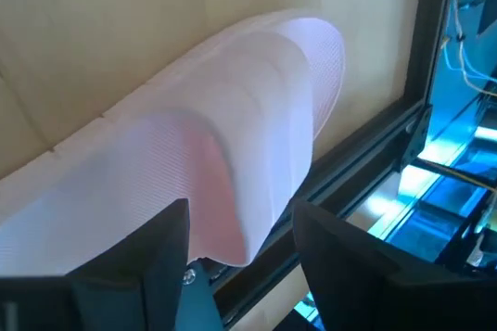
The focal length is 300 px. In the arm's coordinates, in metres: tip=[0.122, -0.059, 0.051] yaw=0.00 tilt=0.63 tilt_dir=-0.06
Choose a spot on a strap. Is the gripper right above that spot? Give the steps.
Strap: at (229, 173)
Where the gripper would land: (181, 170)
Offset right in the image ≈ 0.013 m
Offset up in the image ≈ 0.002 m
Image right, in the arm's axes = (cos(yaw), sin(yaw)) = (cos(0.00), sin(0.00)) = (1.000, 0.000)
Image up, in the arm's axes = (-sin(yaw), cos(yaw)) = (0.000, 1.000)
Move = offset right * image right + offset up * image up = 0.013 * (1.000, 0.000) + 0.002 * (0.000, 1.000) = (0.013, 0.002) m
Goal = tip + move = (0.122, -0.059) + (0.013, 0.002) = (0.135, -0.057) m
Length of the move = sqrt(0.013^2 + 0.002^2) = 0.013 m
Lined up (within 0.02 m)? 0.013 < 0.02, so yes
